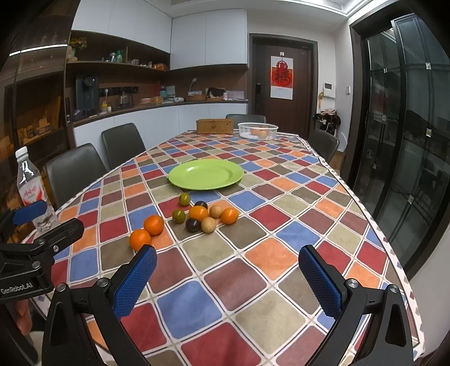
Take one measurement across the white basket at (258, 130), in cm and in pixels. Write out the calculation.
Actual size ≈ 24.0 cm
Opposite edges: (238, 130), (277, 132)
Apparent size = √((277 − 238)² + (132 − 130)²) = 39 px
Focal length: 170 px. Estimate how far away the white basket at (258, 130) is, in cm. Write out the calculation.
Distance = focal length × actual size ÷ apparent size = 170 × 24.0 ÷ 39 = 104.6 cm
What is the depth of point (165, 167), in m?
0.610
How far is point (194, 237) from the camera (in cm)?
30.2
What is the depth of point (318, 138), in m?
0.869
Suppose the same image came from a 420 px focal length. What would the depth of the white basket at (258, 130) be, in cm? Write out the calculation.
Distance = focal length × actual size ÷ apparent size = 420 × 24.0 ÷ 39 = 258.5 cm
